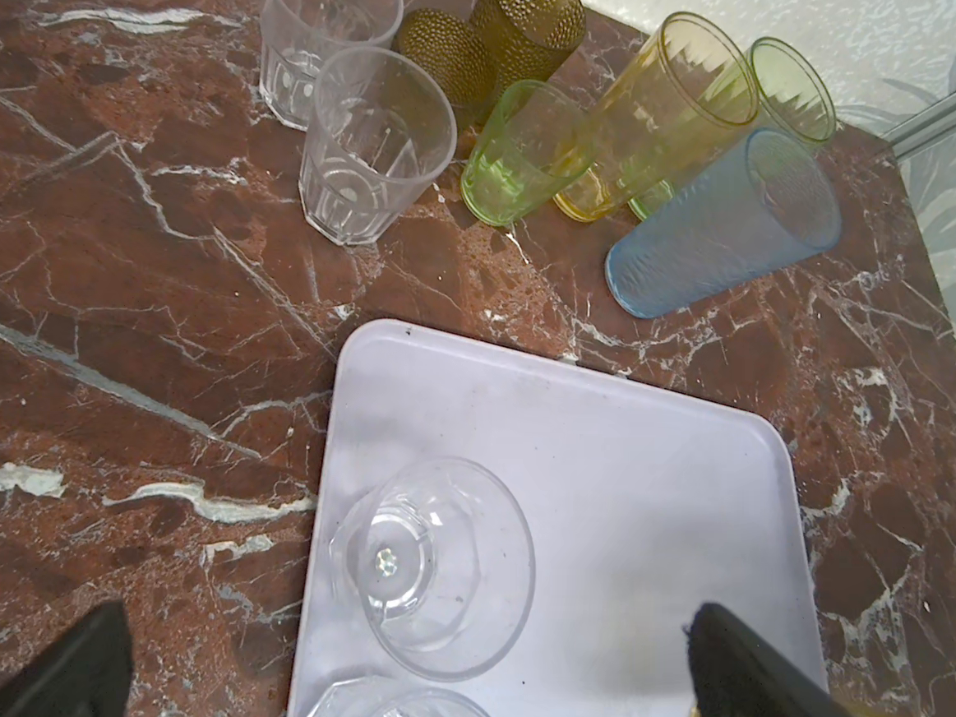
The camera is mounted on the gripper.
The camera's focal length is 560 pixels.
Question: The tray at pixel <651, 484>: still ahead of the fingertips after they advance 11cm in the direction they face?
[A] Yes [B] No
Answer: A

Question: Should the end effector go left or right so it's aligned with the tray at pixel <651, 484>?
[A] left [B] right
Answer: B

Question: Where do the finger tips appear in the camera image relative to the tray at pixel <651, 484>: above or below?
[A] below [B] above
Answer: A

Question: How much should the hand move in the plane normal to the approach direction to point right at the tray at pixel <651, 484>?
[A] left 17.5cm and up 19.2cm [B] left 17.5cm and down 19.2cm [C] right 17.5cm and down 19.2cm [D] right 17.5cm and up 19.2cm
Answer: C

